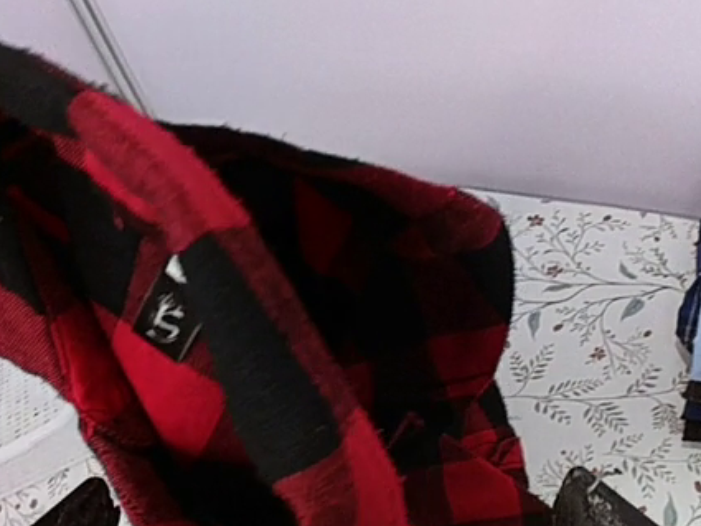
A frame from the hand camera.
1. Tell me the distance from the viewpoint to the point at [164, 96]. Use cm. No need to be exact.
around 84 cm
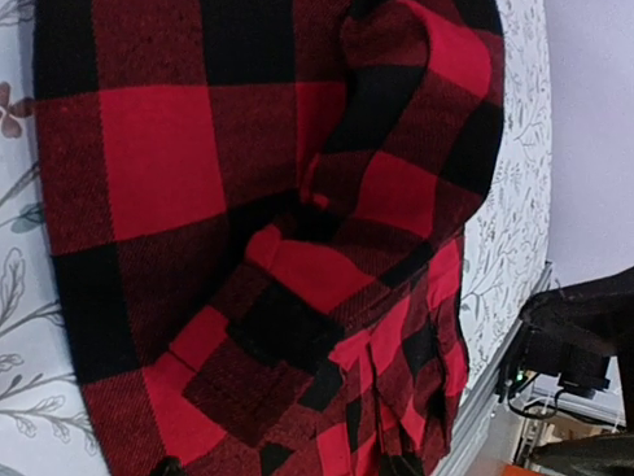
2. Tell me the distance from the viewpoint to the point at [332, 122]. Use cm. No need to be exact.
around 16 cm
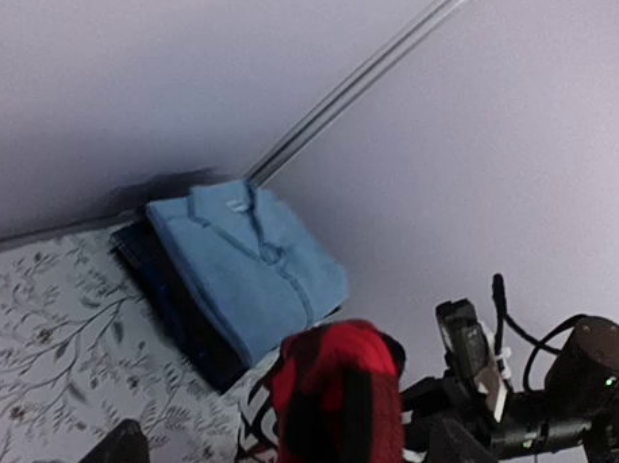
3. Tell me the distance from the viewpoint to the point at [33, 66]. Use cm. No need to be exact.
around 26 cm
